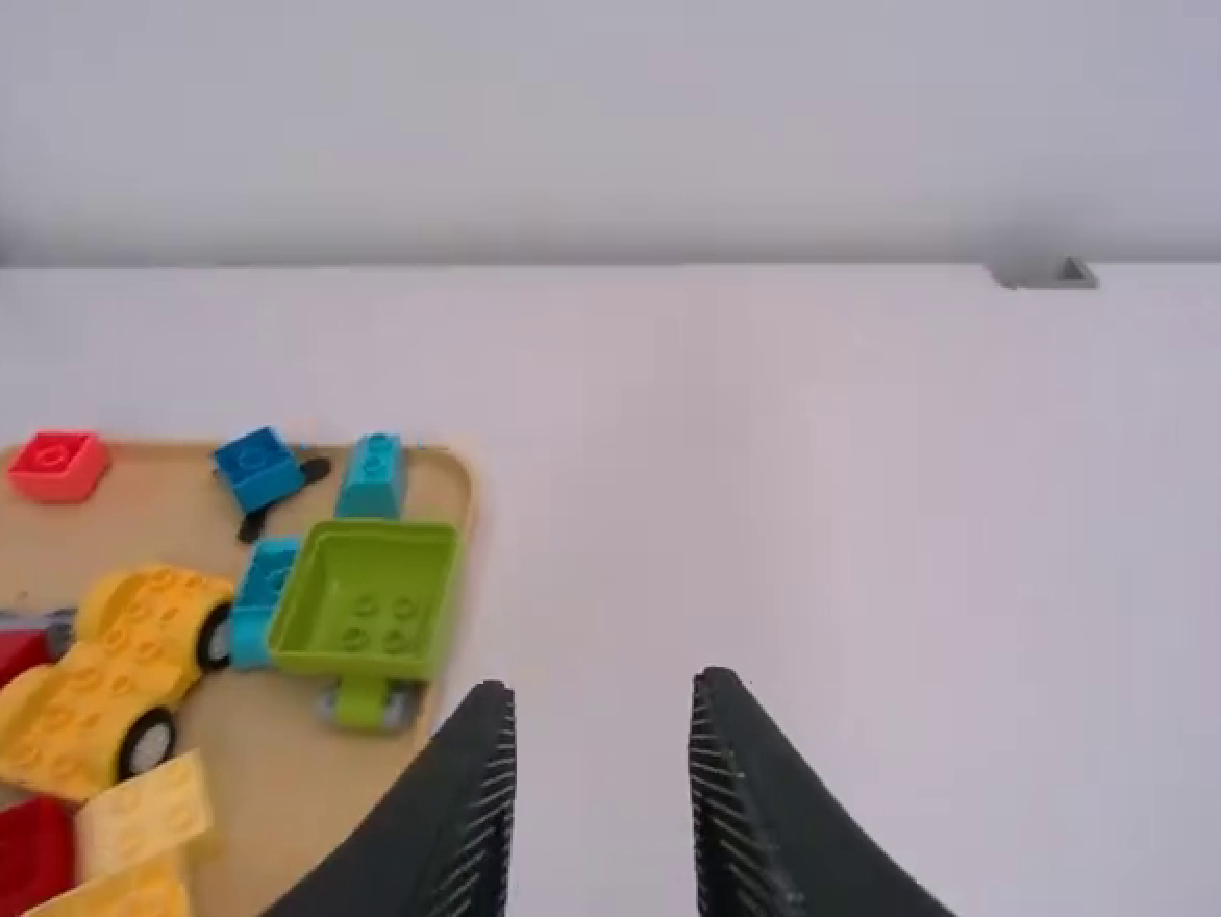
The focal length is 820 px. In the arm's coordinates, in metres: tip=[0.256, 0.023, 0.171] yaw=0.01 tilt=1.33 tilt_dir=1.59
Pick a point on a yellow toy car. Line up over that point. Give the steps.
Yellow toy car: pixel (92, 688)
Where the gripper would land: below the image
Error right in the image ≈ -0.199 m
Error up in the image ≈ 0.118 m
Image right, in the arm's axes = (cos(yaw), sin(yaw)) = (cos(0.01), sin(0.01)) = (1.000, 0.010)
Image up, in the arm's axes = (-sin(yaw), cos(yaw)) = (-0.010, 1.000)
Move = error right × image right + error up × image up = -0.199 × (1.000, 0.010) + 0.118 × (-0.010, 1.000) = (-0.200, 0.116) m
Goal = tip + move = (0.256, 0.023) + (-0.200, 0.116) = (0.056, 0.139) m
Distance to move = √((-0.200)² + 0.116²) = 0.231 m
Lined up before the move (within 0.02 m)? 0.231 ≥ 0.02, so no
